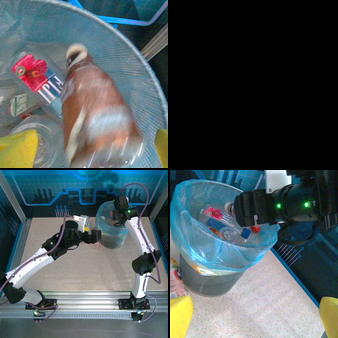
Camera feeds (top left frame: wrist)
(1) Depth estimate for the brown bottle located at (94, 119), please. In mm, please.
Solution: 111 millimetres, roughly.
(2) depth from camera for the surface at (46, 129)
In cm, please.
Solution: Depth: 16.5 centimetres.
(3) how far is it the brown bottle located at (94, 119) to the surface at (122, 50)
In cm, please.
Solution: approx 10.9 centimetres
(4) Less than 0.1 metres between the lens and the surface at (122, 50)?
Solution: No.
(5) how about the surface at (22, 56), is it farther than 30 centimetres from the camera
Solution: No.
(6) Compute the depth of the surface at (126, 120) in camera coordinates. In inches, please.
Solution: Around 4.4 inches.
